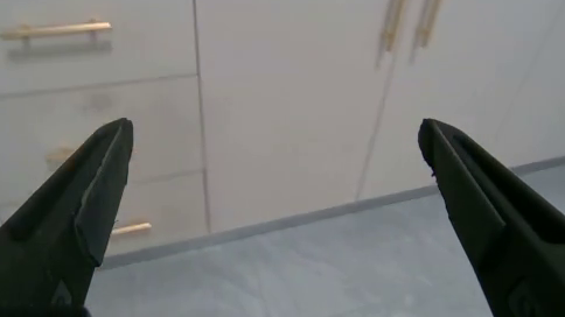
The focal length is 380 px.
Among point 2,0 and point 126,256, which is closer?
point 2,0

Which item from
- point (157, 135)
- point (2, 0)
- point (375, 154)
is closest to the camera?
point (2, 0)

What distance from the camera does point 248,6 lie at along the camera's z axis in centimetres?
62.8

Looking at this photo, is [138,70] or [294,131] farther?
[294,131]

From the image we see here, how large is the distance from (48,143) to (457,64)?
2.857ft

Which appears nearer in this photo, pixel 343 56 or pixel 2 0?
pixel 2 0

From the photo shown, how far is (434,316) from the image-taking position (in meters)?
1.033

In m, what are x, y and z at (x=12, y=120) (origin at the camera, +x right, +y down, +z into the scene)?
(-0.450, -0.062, 0.595)

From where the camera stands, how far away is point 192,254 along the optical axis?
3.310ft

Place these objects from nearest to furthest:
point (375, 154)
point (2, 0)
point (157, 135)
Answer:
point (2, 0) < point (157, 135) < point (375, 154)

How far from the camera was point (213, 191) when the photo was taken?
35.00 inches

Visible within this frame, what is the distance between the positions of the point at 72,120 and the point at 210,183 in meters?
0.331

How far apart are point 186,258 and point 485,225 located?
0.984 metres

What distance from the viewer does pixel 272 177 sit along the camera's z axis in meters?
0.932

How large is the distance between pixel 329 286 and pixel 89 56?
0.797 metres

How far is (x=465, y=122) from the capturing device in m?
1.049

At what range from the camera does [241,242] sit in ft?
3.455

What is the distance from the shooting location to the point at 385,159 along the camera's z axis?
1.036 m

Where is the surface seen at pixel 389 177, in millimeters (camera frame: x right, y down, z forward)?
(295, 53, 1098)

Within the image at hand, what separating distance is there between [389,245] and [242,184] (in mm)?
491

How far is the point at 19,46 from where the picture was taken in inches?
20.72

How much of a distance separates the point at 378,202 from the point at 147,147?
0.727 meters

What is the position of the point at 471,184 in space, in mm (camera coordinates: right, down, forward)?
(48, 7, 103)
